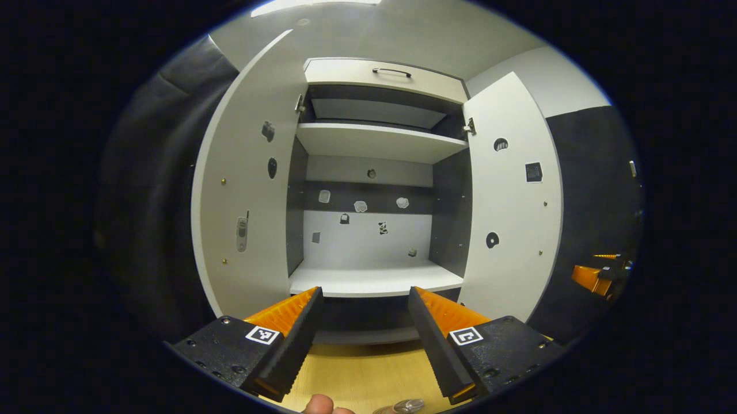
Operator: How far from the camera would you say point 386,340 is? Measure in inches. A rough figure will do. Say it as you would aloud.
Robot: fourteen inches
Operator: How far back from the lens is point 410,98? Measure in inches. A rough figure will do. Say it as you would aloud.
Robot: seventeen inches
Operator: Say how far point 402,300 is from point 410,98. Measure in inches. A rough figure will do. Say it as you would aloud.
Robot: thirty inches
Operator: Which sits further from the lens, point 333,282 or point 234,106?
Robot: point 333,282
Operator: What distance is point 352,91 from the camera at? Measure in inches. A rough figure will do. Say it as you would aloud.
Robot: seventeen inches
